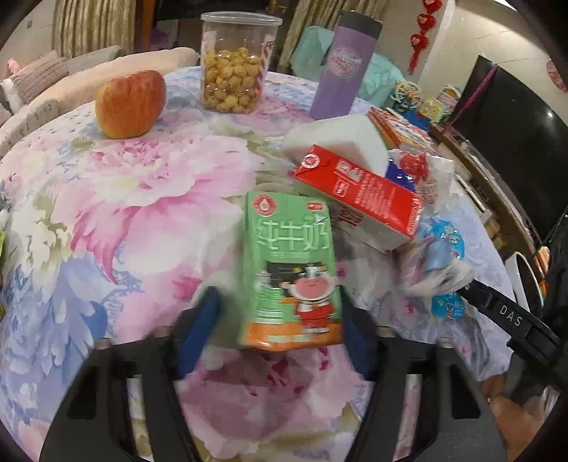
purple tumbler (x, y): 342,67
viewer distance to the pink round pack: Not in view.
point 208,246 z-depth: 13.4 centimeters.
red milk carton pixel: 358,195
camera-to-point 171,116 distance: 23.2 centimeters.
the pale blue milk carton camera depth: Not visible.
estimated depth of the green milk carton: 10.5 centimeters.
